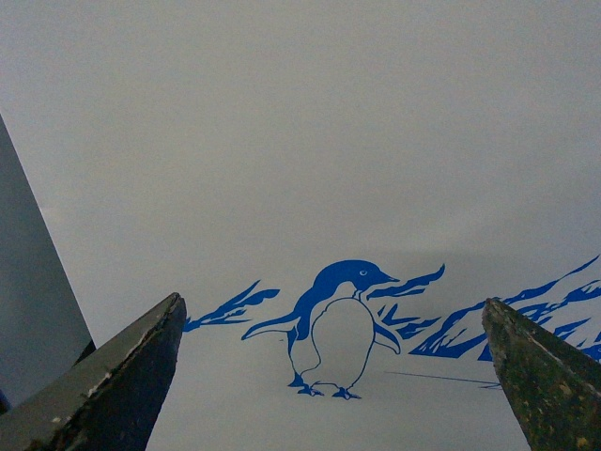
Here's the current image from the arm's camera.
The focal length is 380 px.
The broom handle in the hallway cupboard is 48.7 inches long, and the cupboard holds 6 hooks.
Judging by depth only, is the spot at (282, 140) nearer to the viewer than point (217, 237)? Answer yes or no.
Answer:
yes
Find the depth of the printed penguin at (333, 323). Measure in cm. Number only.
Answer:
24.0
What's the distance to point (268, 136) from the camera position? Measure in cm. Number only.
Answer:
18.8
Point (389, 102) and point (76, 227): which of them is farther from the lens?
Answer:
point (76, 227)
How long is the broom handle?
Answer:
The broom handle is 48.7 inches long.
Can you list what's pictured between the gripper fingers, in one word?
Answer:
Penguin
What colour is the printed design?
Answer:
The printed design is blue.
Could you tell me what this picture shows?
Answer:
It shows a pale surface printed with a blue penguin and streaky blue shapes, with two dark, speckled gripper fingers at the lower edges.
